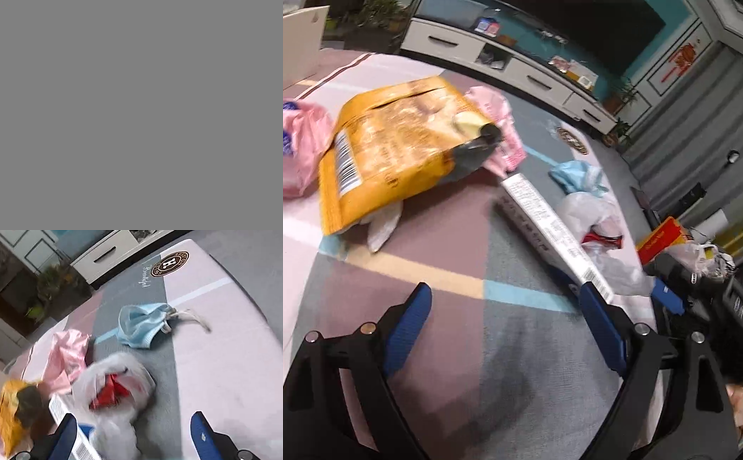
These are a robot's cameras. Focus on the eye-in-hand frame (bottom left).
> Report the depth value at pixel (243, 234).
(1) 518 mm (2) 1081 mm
2
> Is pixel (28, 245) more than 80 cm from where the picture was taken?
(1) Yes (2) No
1
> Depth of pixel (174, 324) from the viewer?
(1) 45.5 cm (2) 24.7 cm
2
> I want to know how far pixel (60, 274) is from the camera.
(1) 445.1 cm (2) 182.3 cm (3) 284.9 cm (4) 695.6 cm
2
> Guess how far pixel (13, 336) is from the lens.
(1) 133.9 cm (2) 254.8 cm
2
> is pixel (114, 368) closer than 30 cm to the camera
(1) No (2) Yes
2
